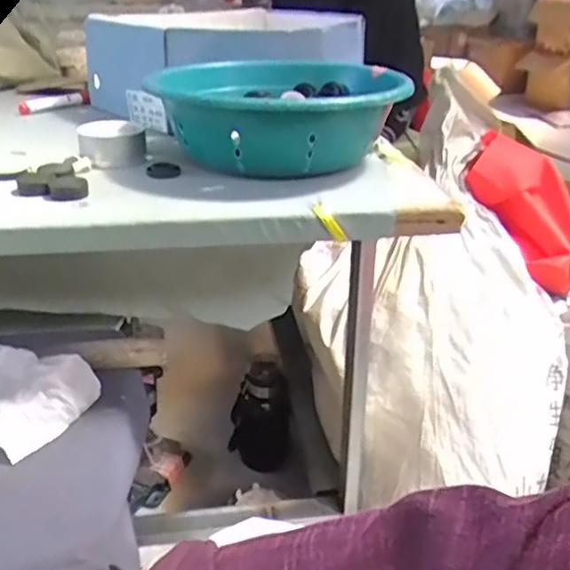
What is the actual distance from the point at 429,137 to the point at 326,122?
0.648 m

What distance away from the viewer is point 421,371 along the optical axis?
2.745 feet

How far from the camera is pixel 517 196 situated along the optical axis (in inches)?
42.71

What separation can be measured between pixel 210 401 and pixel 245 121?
2.893ft

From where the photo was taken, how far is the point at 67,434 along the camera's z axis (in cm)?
55.0

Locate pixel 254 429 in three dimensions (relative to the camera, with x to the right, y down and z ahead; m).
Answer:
(-0.057, 0.275, 1.212)

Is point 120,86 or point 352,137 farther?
point 120,86

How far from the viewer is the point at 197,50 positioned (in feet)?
2.391

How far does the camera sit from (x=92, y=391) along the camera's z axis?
58.6 centimetres

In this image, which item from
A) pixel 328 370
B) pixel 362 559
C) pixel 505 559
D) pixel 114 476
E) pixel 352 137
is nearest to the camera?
pixel 505 559

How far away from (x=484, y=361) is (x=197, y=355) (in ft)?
2.420

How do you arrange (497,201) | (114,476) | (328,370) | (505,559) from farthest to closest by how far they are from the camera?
(497,201) → (328,370) → (114,476) → (505,559)

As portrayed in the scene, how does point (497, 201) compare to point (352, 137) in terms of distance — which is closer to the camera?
point (352, 137)

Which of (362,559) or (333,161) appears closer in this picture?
(362,559)

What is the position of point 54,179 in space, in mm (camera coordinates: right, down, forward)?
(-207, -95, 569)

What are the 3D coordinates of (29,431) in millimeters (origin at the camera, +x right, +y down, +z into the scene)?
(-217, 125, 541)

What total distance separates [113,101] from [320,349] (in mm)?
448

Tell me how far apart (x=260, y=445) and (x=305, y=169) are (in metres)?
0.755

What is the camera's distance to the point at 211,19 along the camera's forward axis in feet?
3.445

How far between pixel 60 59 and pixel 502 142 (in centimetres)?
79.5

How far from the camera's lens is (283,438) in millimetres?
1218

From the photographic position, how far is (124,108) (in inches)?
33.16

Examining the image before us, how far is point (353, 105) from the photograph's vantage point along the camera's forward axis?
0.545 metres
